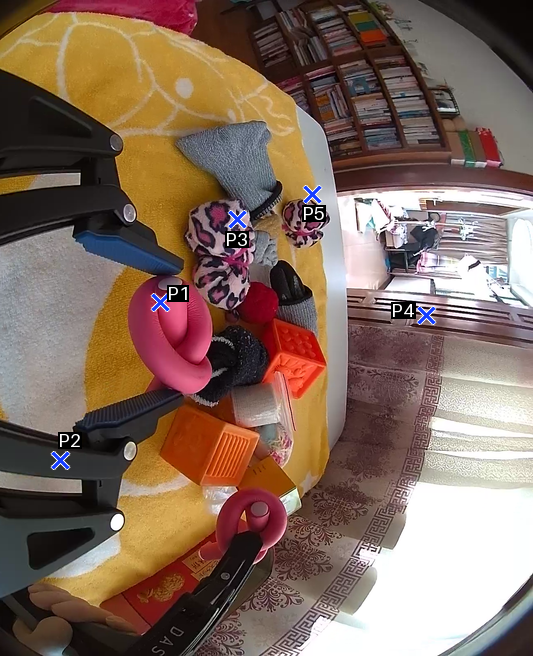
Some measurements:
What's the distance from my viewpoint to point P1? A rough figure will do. Relative to the camera, point P1 sits at a depth of 11 cm.
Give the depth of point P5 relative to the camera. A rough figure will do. From the viewpoint of this photo, point P5 is 35 cm away.
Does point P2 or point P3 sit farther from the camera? Between point P2 and point P3, the more distant from the lens is point P3.
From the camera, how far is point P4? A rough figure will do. The camera is separated from point P4 by 109 cm.
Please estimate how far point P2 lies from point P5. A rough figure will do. Point P2 and point P5 sit about 43 cm from each other.
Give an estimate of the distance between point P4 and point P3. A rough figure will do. Straight-line distance, point P4 to point P3: 134 cm.
